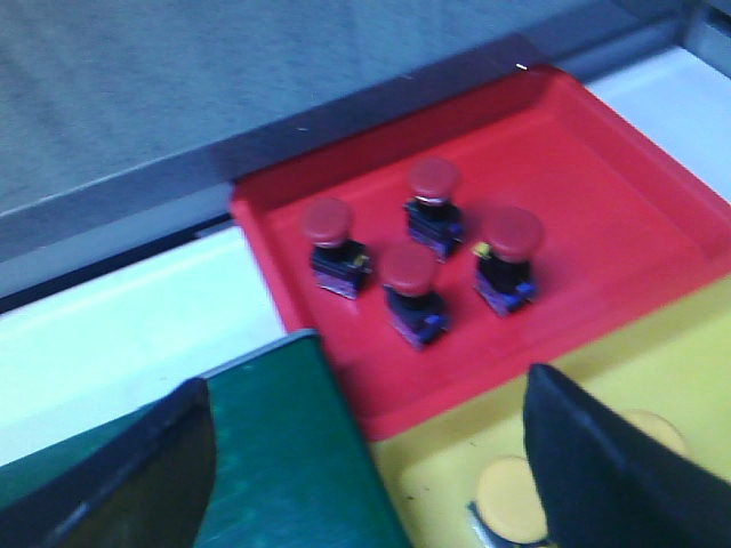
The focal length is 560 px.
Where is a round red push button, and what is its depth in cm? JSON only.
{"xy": [514, 233], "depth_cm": 35.4}
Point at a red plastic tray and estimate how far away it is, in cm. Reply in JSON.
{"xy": [637, 233], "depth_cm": 43.5}
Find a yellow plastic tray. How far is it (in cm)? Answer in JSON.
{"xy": [666, 364], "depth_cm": 37.2}
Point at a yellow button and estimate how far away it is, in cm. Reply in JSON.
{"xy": [508, 502], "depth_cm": 26.2}
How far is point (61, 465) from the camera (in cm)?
30.2
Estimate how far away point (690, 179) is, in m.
0.418
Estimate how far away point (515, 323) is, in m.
0.401
